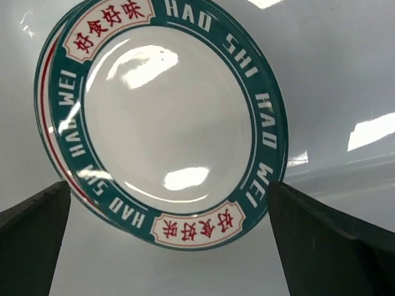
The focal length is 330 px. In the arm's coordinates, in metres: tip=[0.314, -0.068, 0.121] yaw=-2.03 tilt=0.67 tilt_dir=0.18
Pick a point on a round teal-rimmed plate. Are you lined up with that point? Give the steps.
Round teal-rimmed plate: at (163, 116)
Spot straight below the gripper: (225, 132)
Error right in the picture ≈ -0.052 m
Error up in the picture ≈ 0.006 m
Picture right, in the arm's axes = (cos(yaw), sin(yaw)) = (cos(-2.03), sin(-2.03)) = (-0.443, -0.896)
Picture up, in the arm's axes = (-sin(yaw), cos(yaw)) = (0.896, -0.443)
Move = error right · picture right + error up · picture up = -0.052 · (-0.443, -0.896) + 0.006 · (0.896, -0.443) = (0.028, 0.044) m
New position = tip + move = (0.314, -0.068) + (0.028, 0.044) = (0.342, -0.024) m
Length of the move = √(0.028² + 0.044²) = 0.052 m
Lined up (within 0.02 m)? 0.052 ≥ 0.02, so no
